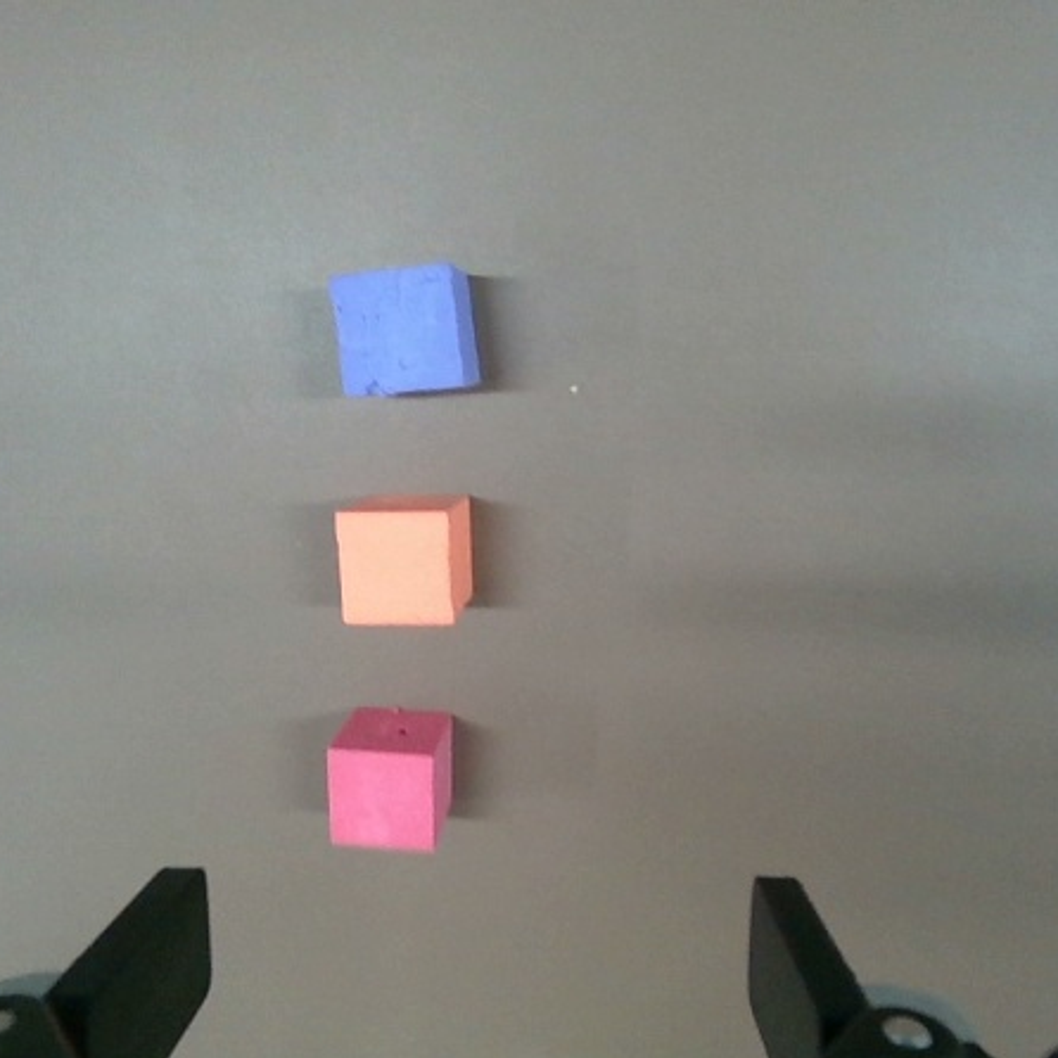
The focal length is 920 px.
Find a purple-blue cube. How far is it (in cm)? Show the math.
Position in the image: (402, 319)
Edges: (341, 339), (473, 322)
Span in the image = sqrt((473 - 341)**2 + (339 - 322)**2) = 133 px
Actual span ~ 6.6 cm
Distance = focal length * actual span / span in the image = 920 * 6.6 / 133 = 45.7 cm
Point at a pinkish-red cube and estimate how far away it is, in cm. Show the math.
Position in the image: (392, 753)
Edges: (390, 710), (390, 848)
Span in the image = 848 - 710 = 138 px
Actual span ~ 8.0 cm
Distance = focal length * actual span / span in the image = 920 * 8.0 / 138 = 53.3 cm
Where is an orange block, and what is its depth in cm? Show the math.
Position in the image: (402, 544)
Edges: (340, 561), (470, 561)
Span in the image = 470 - 340 = 130 px
Actual span ~ 7.0 cm
Distance = focal length * actual span / span in the image = 920 * 7.0 / 130 = 49.5 cm
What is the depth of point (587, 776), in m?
0.559
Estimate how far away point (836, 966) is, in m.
0.121
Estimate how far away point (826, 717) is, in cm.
53.8
